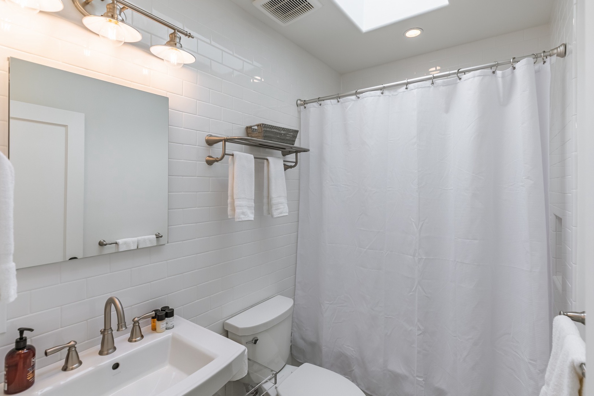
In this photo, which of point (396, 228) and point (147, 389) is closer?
point (147, 389)

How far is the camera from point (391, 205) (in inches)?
75.0

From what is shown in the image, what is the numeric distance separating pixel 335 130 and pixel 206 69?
3.17ft

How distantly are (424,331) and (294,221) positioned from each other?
112 cm

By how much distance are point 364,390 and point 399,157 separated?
5.19 ft

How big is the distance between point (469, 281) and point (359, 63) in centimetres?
185

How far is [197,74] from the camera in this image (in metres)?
1.52

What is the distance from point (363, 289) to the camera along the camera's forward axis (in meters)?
2.02

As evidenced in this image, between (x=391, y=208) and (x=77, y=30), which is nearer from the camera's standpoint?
(x=77, y=30)

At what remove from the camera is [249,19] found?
1.81m

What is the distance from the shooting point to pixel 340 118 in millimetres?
2117

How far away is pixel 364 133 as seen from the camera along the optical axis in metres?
2.01

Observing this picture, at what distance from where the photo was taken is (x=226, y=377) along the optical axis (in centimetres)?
112

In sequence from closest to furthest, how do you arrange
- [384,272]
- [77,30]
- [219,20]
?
[77,30], [219,20], [384,272]

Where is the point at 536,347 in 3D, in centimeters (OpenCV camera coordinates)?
(116, 73, 143)

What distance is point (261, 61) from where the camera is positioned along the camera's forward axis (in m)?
1.91

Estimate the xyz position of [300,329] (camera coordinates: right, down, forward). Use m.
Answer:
(0.03, 1.02, 2.29)

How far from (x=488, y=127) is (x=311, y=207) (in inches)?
48.1

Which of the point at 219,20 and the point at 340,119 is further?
the point at 340,119

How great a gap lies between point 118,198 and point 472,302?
185 centimetres

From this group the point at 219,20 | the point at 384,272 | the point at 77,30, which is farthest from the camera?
the point at 384,272

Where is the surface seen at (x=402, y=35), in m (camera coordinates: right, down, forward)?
(0.72, -1.12, 2.02)

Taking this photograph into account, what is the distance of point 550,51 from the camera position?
1445 mm
